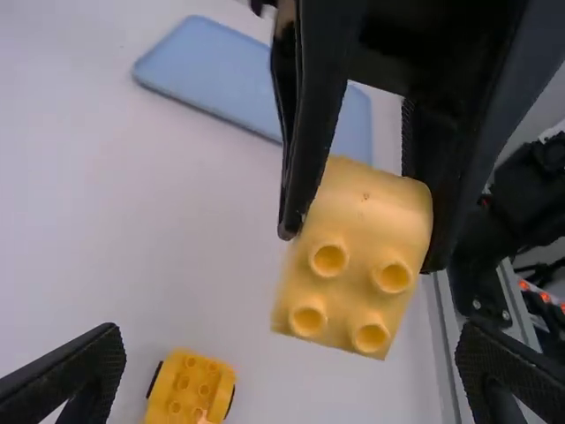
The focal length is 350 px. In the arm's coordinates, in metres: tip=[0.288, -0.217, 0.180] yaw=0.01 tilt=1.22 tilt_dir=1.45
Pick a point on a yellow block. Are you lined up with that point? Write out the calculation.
Yellow block: pixel (357, 256)
Going straight down, the gripper lands at: (291, 340)
Gap right in the picture ~ 0.007 m
Gap up in the picture ~ 0.009 m
Picture right, in the arm's axes = (cos(yaw), sin(yaw)) = (cos(0.01), sin(0.01)) = (1.000, 0.010)
Picture up, in the arm's axes = (-sin(yaw), cos(yaw)) = (-0.010, 1.000)
Move = gap right * picture right + gap up * picture up = 0.007 * (1.000, 0.010) + 0.009 * (-0.010, 1.000) = (0.007, 0.009) m
New position = tip + move = (0.288, -0.217) + (0.007, 0.009) = (0.295, -0.208) m
Distance to move = sqrt(0.007**2 + 0.009**2) = 0.011 m
Lined up (within 0.02 m)? 0.011 < 0.02, so yes
